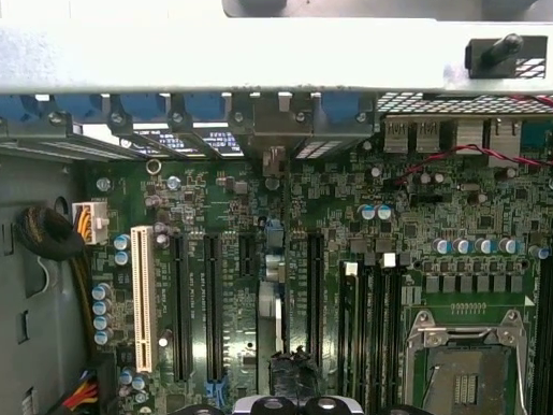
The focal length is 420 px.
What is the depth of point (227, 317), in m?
0.26
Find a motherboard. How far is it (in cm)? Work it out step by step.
Pixel: (362, 265)
Edge pixels: (92, 269), (545, 294)
Span in pixels = √((545 − 92)² + (294 − 269)²) = 454 px
True span ≈ 27.6 cm
Depth = focal length × true span / span in pixels = 420 × 27.6 / 454 = 25.5 cm
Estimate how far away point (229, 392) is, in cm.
26.4
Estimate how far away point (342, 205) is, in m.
0.25
